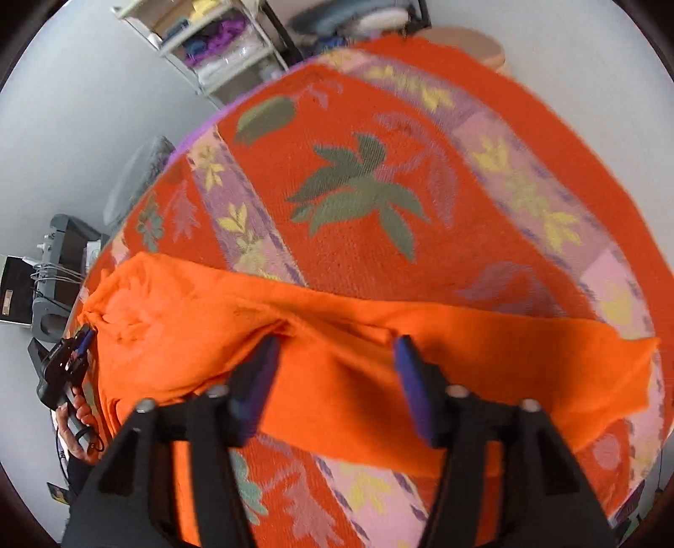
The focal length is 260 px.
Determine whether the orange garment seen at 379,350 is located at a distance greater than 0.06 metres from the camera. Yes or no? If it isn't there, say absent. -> yes
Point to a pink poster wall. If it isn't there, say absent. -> absent
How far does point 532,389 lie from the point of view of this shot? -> 0.095 metres
